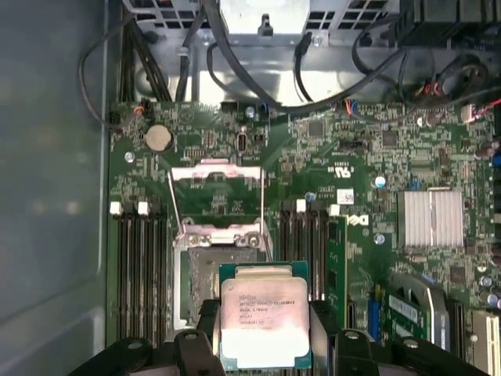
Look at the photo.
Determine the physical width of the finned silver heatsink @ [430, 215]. roughly 4.7 centimeters
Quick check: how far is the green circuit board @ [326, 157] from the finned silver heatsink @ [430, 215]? roughly 8.9 centimeters
